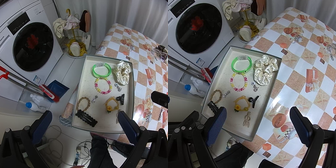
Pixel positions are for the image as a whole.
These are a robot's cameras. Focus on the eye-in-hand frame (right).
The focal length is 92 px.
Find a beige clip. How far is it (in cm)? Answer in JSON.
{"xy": [246, 120], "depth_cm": 28.8}
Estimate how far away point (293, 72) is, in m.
0.319
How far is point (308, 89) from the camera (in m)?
0.298
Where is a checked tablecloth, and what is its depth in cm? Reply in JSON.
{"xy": [312, 74], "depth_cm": 31.0}
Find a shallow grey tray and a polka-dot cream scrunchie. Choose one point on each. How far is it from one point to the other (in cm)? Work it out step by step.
Shallow grey tray: at (276, 73), depth ≈ 29.8 cm
Polka-dot cream scrunchie: at (264, 69), depth ≈ 29.4 cm
Offset in the image plane ≈ 3.9 cm
Depth offset = 29.8 - 29.4 = 0.4 cm
Total distance = √(offset in the image plane² + depth offset²) = √(3.9² + 0.4²) = 3.9 cm
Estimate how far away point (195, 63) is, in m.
0.788
